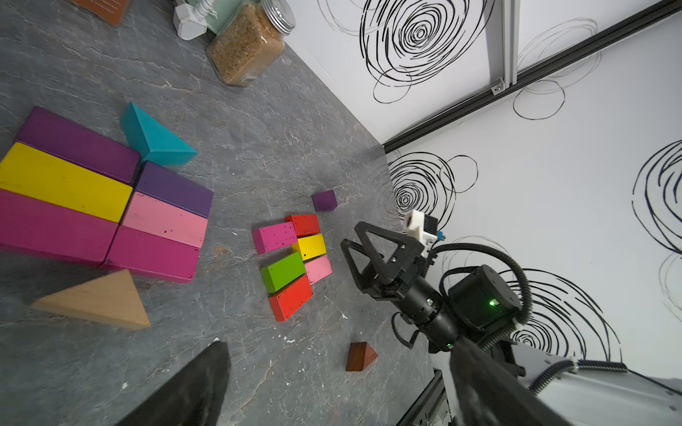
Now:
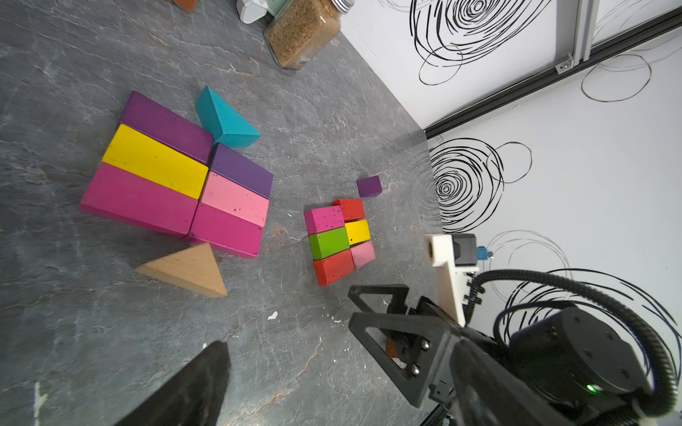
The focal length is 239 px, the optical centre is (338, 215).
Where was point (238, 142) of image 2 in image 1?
[171, 160]
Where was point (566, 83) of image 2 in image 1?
[501, 103]
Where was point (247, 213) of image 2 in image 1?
[180, 234]
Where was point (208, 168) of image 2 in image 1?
[132, 188]
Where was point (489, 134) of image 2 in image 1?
[440, 148]
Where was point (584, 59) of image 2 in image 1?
[513, 82]
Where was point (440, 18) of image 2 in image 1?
[388, 43]
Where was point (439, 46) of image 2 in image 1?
[389, 68]
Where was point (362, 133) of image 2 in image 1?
[317, 148]
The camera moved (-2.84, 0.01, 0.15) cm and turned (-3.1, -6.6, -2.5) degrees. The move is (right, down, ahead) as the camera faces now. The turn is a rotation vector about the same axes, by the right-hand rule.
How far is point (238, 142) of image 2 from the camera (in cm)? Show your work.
Match in image 1: (171, 160)
Lens distortion: small
Without the rotation = (171, 160) rotated by (3.1, 6.6, 2.5) degrees = (210, 144)
Disparity in x = 210 - 238 = -28 px
Pixels from centre = 210 - 338 = -128 px
Depth = (focal length * move right - pixels from centre * move ahead) / disparity = (239 * (-2.84) - (-128) * 0.15) / (-28) = (-678.76 - (-19.2)) / (-28) = -659.56 / (-28) = 23.6 cm
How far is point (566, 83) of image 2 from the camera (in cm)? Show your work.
Match in image 1: (501, 103)
Lens distortion: small, but non-square pixels can throw off triangulation
Depth by eye: about 67.1 cm
